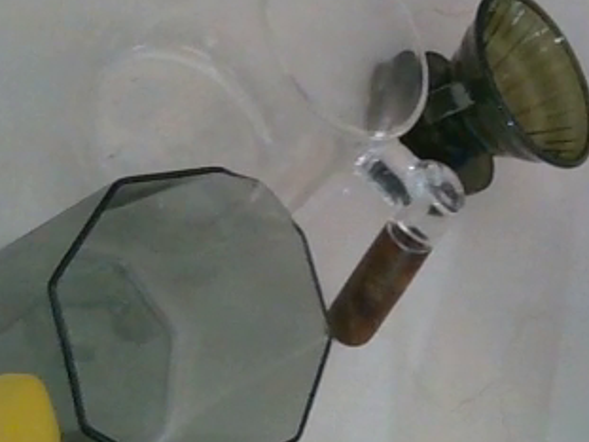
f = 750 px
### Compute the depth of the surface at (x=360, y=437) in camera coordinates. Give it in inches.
13.7 in

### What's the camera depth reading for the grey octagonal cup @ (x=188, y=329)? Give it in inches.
12.1 in

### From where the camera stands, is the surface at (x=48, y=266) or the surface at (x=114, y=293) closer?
the surface at (x=48, y=266)

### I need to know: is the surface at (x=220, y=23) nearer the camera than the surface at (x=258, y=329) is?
no

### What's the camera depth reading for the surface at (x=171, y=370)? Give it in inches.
11.8 in

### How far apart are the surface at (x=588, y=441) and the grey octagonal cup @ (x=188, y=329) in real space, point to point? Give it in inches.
11.3 in

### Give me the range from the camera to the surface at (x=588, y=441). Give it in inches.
18.0 in

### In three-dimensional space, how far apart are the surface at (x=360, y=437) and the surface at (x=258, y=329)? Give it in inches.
4.7 in

